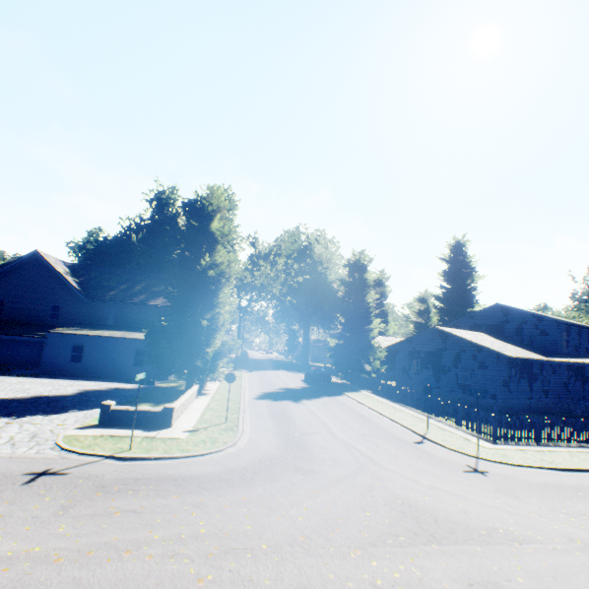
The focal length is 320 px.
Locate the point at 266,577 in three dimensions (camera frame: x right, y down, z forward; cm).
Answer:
(-48, 484, 530)

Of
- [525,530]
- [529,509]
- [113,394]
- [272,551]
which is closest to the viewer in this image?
[272,551]

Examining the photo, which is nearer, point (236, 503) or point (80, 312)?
point (236, 503)

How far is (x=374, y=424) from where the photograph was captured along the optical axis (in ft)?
56.7

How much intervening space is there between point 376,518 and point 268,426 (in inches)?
325

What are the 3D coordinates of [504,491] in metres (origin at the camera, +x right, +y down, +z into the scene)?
(6.45, 6.07, 9.52)

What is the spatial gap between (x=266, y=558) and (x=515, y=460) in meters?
11.6

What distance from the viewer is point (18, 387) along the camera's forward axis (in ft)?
64.2

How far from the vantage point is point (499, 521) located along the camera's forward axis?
7741mm

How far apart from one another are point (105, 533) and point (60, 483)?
2.91 meters

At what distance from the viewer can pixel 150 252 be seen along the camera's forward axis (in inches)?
1590

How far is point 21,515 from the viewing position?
6523mm

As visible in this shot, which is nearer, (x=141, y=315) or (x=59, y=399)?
(x=59, y=399)

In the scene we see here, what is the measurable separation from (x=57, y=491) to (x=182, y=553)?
408 centimetres

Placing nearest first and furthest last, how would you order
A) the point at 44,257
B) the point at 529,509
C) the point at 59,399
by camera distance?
the point at 529,509 → the point at 59,399 → the point at 44,257

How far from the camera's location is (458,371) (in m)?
26.7

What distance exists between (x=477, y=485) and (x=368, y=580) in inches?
254

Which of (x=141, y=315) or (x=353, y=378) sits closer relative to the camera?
(x=141, y=315)

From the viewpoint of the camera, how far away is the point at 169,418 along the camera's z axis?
1328 cm

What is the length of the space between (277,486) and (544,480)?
942 centimetres

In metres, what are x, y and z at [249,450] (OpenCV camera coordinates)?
(-1.63, 5.72, 11.43)

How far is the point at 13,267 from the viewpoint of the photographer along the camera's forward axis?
3153cm

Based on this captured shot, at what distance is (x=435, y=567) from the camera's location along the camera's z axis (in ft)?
19.2
